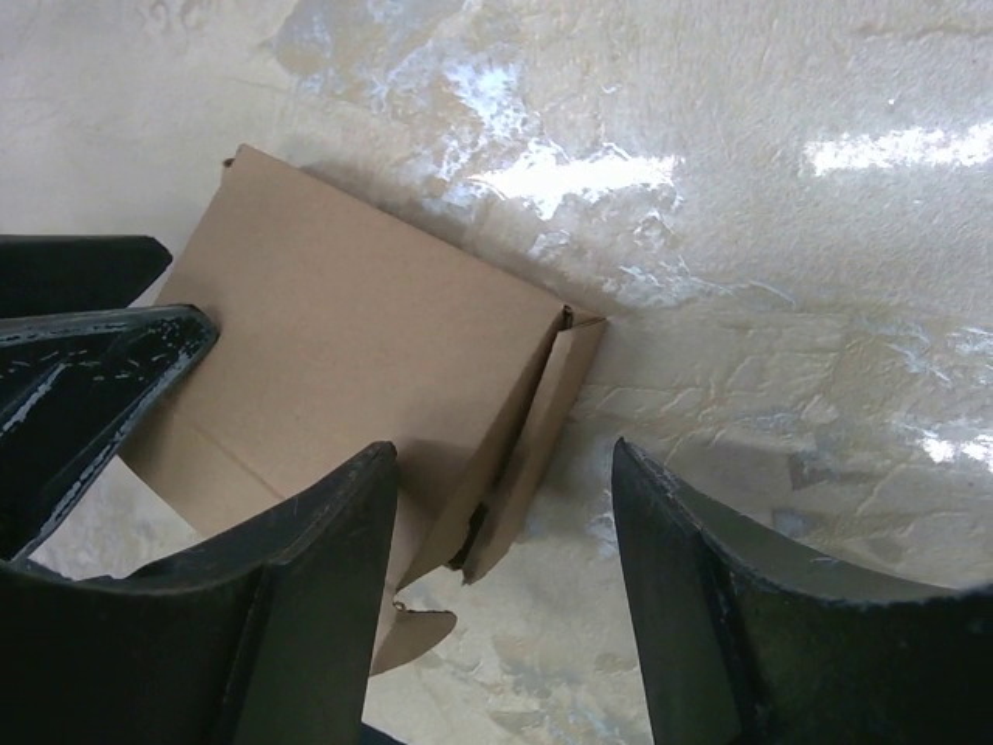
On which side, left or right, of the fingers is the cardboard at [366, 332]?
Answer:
Left.
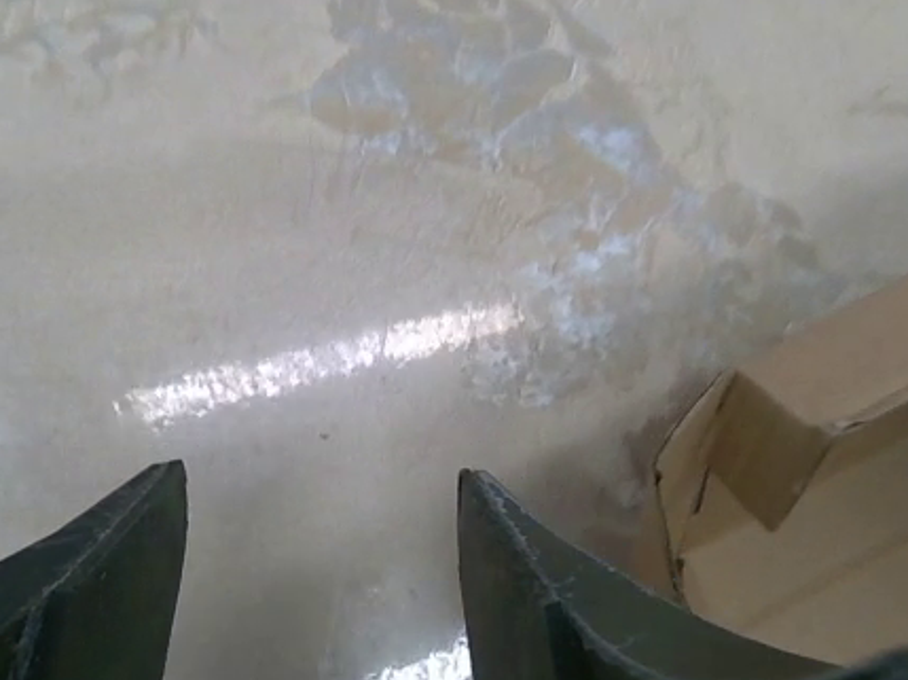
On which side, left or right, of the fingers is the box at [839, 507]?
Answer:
Right.
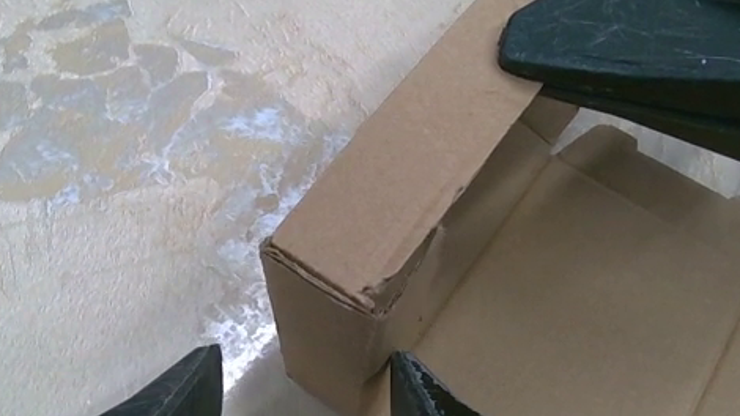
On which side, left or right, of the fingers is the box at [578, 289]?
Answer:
Right.
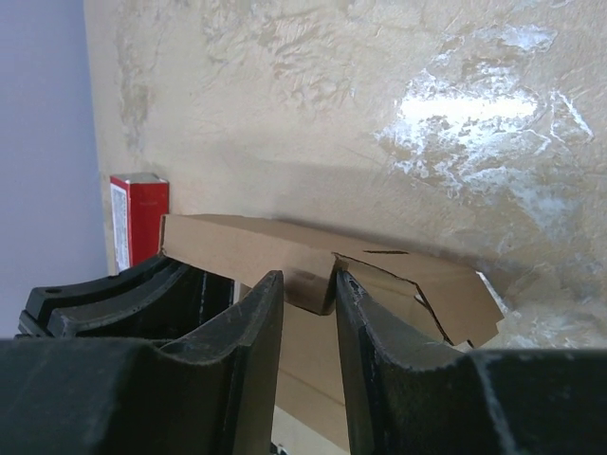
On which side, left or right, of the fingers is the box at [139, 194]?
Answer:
Left.
